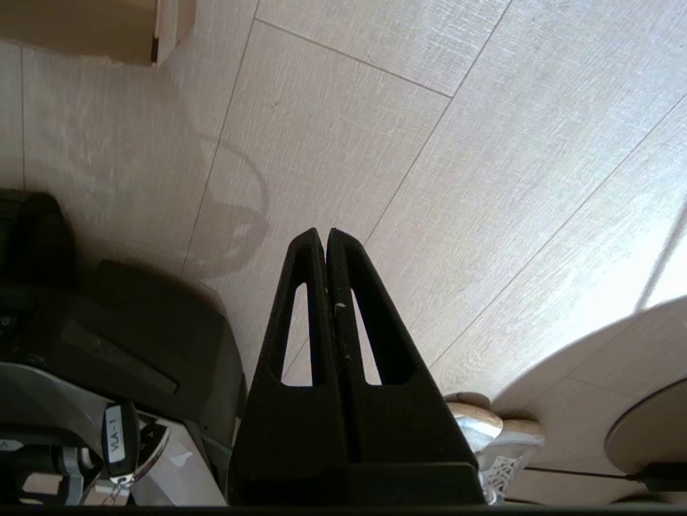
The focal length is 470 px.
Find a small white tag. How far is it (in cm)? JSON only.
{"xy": [114, 413], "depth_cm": 36.6}
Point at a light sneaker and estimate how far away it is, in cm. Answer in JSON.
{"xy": [511, 450], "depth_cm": 76.4}
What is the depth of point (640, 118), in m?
0.446
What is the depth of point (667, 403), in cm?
73.4
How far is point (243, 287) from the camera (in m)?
0.616
